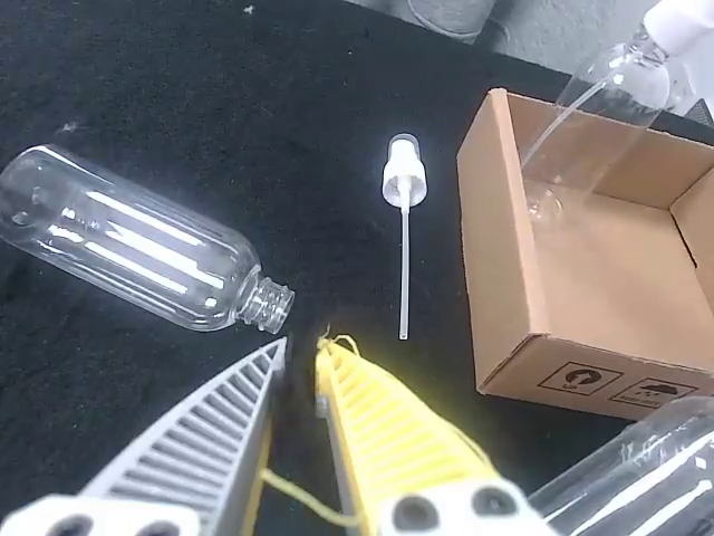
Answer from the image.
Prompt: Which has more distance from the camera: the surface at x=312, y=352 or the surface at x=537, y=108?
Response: surface at x=537, y=108

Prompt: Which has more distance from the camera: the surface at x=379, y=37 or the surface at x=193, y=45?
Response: surface at x=379, y=37

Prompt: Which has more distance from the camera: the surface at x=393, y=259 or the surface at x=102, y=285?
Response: surface at x=393, y=259

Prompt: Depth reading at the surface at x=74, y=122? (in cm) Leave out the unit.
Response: 25.8

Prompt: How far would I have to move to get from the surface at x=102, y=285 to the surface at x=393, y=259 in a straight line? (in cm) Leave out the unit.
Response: 12.9

